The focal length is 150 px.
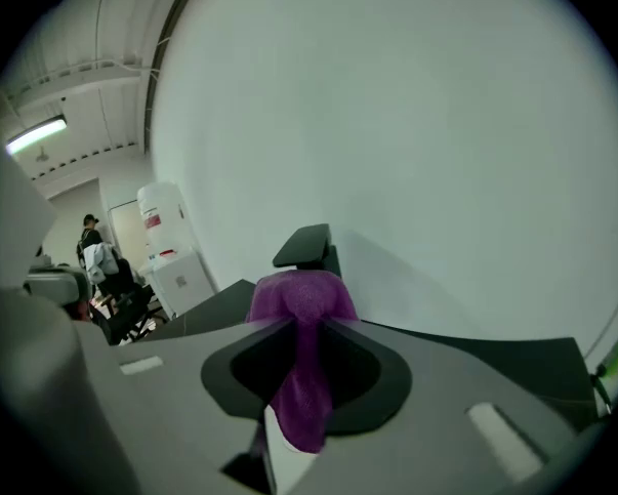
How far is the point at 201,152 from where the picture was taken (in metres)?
0.406

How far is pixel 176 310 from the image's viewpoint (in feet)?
2.541

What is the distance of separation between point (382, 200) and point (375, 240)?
0.177 feet

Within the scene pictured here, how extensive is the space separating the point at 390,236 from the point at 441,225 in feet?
0.204

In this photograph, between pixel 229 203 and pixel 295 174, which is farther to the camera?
pixel 229 203

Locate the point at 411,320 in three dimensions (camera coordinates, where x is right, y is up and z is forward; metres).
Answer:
(0.159, -0.116, 0.203)

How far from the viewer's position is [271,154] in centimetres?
24.5

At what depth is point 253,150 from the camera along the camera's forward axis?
26.4 centimetres

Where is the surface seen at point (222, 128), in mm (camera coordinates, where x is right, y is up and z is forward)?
(-217, 292, 298)

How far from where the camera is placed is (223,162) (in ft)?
1.120

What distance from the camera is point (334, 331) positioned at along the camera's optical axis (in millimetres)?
95

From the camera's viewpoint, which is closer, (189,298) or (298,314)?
(298,314)

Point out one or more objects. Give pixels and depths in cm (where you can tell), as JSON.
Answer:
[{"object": "cloth", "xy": [300, 392]}, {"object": "faucet", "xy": [302, 245], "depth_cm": 14.9}]

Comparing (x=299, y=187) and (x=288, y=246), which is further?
(x=299, y=187)

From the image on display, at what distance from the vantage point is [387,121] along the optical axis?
0.437ft

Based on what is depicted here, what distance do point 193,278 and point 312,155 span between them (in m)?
1.039

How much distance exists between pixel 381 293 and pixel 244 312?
1.054 feet

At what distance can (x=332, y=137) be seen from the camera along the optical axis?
0.177 metres
